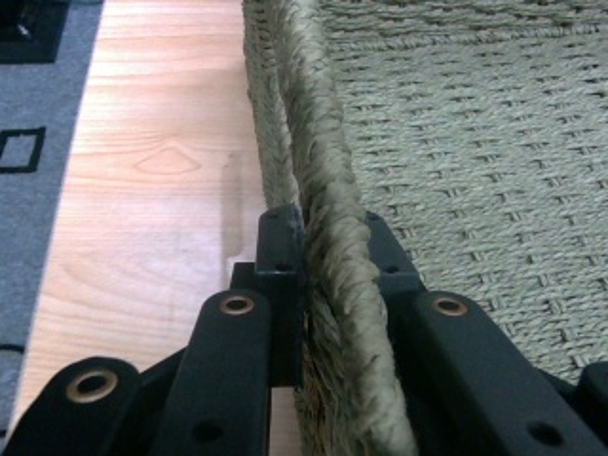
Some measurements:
So how far away from us is the spot at pixel x=42, y=354 in this picture in inches? Answer in a sentence. Answer: I'd estimate 6.2 in.
How far apart are the spot at pixel x=145, y=350 and the spot at pixel x=2, y=139 in real space, point to point in inches? Tell me briefly. Answer: 41.0 in or so.
Find the depth of the spot at pixel x=413, y=67. (Unit: inches) Tell me briefly. Answer: Looks like 9.3 in.
